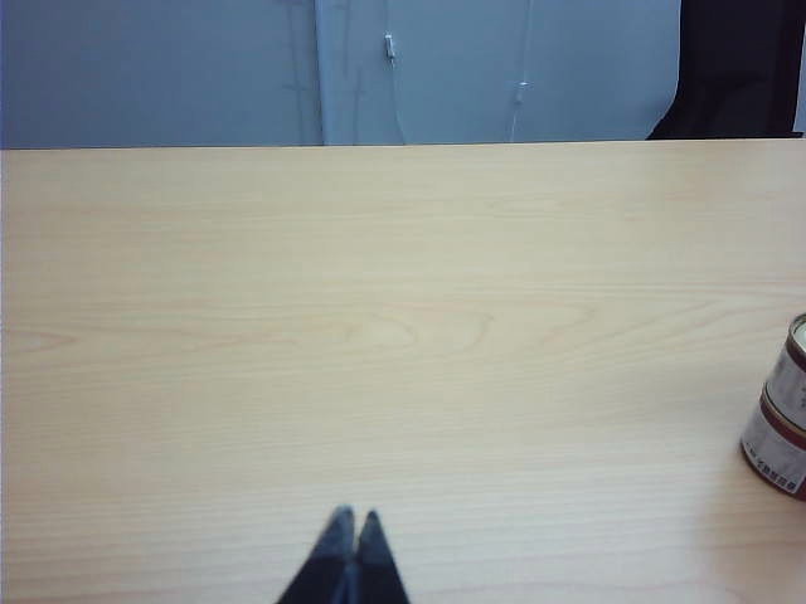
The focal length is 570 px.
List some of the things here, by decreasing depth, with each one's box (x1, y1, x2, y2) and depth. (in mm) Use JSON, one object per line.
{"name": "black chair", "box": [649, 0, 806, 140], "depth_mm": 1402}
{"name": "metal tin can", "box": [741, 385, 806, 501], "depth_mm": 267}

